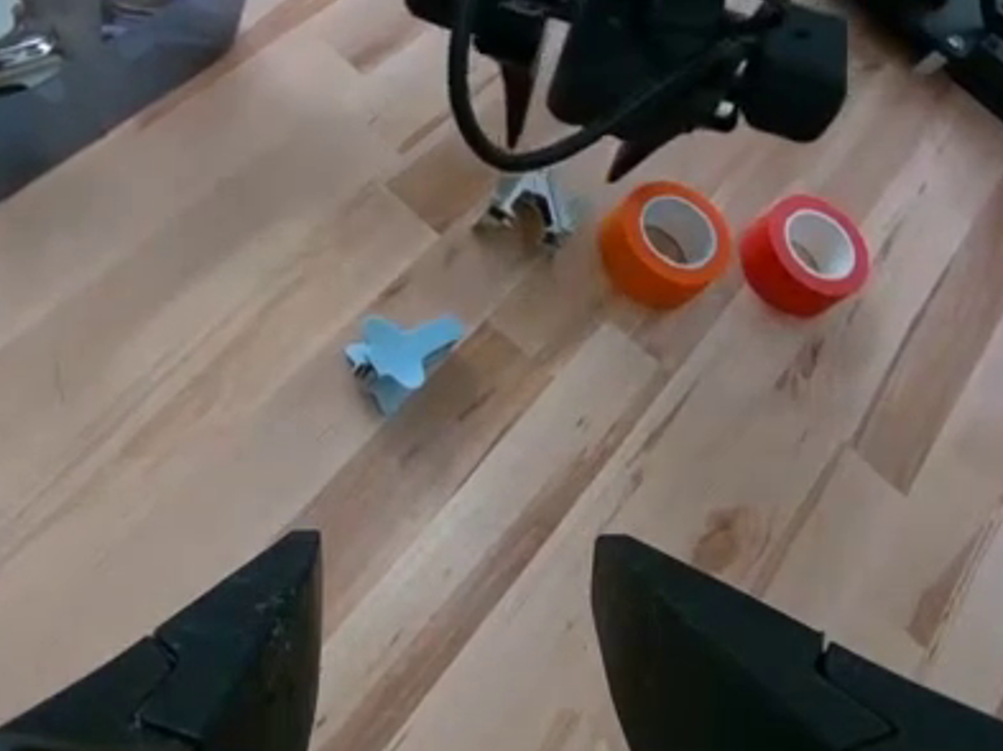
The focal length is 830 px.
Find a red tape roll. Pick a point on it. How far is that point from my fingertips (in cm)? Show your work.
Where the fingertips would meet: pixel (460, 583), depth ≈ 11.0 cm
Red tape roll: pixel (805, 261), depth ≈ 43.8 cm
Ahead = object depth - fingertip depth = 43.8 - 11.0 = 32.8 cm
Right of the fingertips ≈ 21.4 cm
Down from the fingertips ≈ -11.3 cm
Total distance = √(ahead² + right² + down²) = √(32.8² + 21.4² + (-11.3)²) = 40.8 cm
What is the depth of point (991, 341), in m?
0.488
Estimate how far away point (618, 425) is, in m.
0.401
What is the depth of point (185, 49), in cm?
38.6
